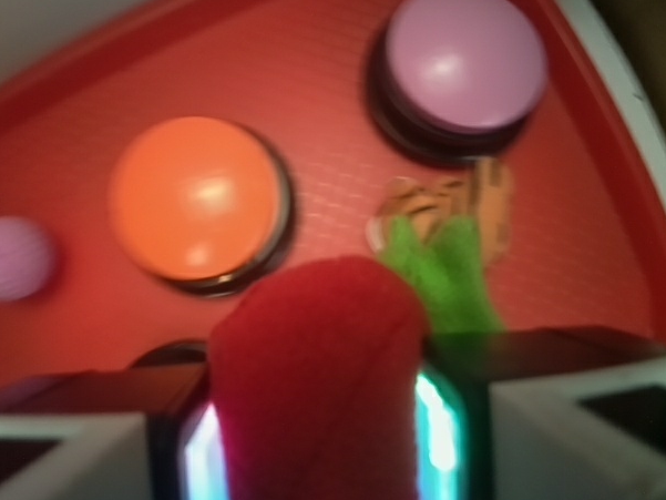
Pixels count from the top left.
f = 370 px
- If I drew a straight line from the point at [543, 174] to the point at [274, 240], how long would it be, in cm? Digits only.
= 14.5
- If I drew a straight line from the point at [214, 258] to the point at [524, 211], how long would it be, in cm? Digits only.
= 15.7
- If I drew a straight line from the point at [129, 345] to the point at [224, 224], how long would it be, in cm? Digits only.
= 9.0
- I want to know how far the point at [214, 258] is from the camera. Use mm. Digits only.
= 151
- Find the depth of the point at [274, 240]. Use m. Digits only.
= 0.165
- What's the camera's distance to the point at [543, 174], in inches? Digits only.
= 7.6
